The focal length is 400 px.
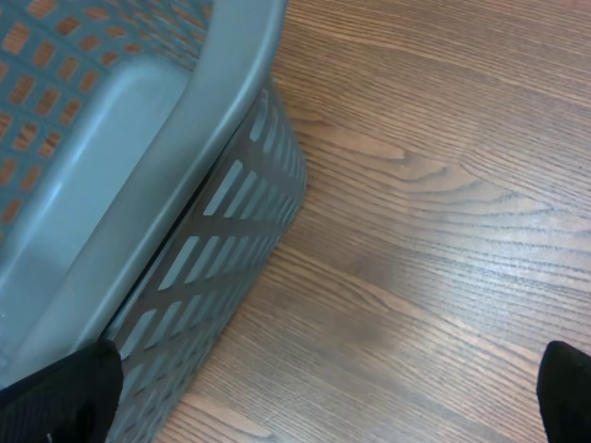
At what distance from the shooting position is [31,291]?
0.416m

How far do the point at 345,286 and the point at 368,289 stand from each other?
0.021 metres

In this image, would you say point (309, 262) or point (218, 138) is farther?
point (309, 262)

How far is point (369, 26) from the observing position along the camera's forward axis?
377 mm

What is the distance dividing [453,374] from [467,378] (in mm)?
11

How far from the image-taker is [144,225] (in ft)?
0.330

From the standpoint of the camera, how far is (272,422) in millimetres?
368

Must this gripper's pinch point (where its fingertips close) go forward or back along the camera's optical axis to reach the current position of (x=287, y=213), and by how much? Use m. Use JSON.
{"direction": "forward", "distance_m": 0.226}

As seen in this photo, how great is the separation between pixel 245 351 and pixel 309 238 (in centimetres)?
12.3

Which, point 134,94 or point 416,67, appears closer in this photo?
point 416,67

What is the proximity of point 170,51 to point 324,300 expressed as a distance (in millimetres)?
269

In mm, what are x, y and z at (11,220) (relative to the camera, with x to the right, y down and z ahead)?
(-273, -1, 404)

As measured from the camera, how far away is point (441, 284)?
1.118 ft

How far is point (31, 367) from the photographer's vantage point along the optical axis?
0.104 metres

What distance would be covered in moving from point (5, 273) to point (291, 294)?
291 mm

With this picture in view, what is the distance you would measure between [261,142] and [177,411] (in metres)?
0.318

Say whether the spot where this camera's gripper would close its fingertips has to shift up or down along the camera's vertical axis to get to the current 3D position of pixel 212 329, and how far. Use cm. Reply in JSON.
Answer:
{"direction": "down", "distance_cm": 4.7}

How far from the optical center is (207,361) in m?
0.387

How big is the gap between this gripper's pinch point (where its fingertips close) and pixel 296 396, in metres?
0.297

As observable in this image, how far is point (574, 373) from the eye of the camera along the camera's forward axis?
75 mm

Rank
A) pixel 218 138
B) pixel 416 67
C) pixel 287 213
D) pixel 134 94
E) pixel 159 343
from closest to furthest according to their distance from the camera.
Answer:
1. pixel 218 138
2. pixel 159 343
3. pixel 287 213
4. pixel 416 67
5. pixel 134 94

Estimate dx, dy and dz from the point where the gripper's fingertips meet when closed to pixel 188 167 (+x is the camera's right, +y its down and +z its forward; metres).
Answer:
(-0.032, -0.047, 0.005)

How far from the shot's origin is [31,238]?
16.57 inches

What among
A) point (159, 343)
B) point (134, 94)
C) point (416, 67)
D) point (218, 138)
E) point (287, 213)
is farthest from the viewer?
point (134, 94)

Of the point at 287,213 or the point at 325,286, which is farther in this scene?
the point at 325,286

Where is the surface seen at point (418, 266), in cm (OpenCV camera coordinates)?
(10.9, 4.0, 34.7)

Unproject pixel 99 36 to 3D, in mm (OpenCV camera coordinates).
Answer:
(-171, -162, 359)
